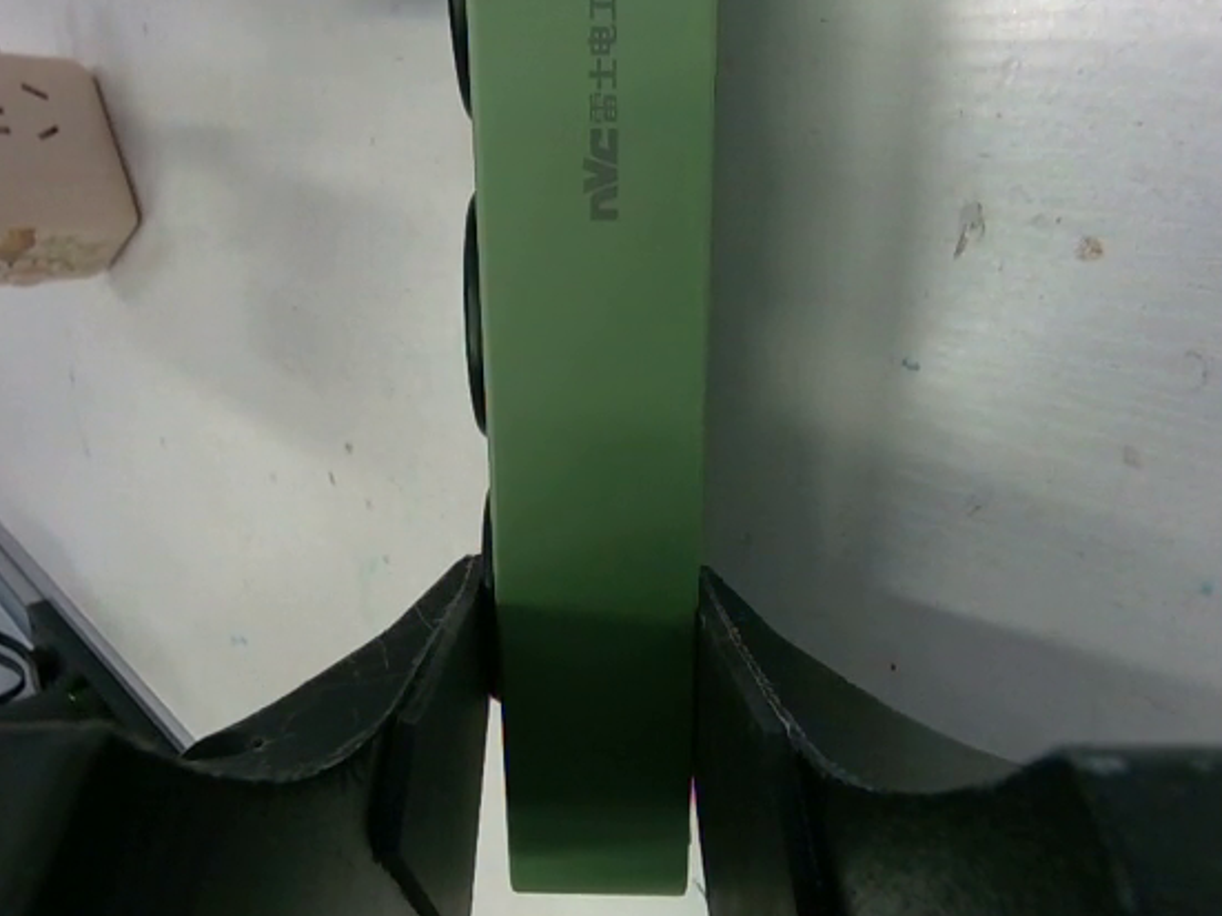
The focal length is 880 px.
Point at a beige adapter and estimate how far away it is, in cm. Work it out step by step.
Pixel: (23, 167)
Edges: (10, 54), (24, 284)
Apparent span = √((24 − 10)² + (284 − 54)²) = 230 px
Actual span ≈ 7.1 cm
Distance = focal length × actual span ÷ apparent span = 880 × 7.1 ÷ 230 = 27.2 cm
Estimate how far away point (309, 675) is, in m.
0.292
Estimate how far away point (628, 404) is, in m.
0.112
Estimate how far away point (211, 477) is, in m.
0.307
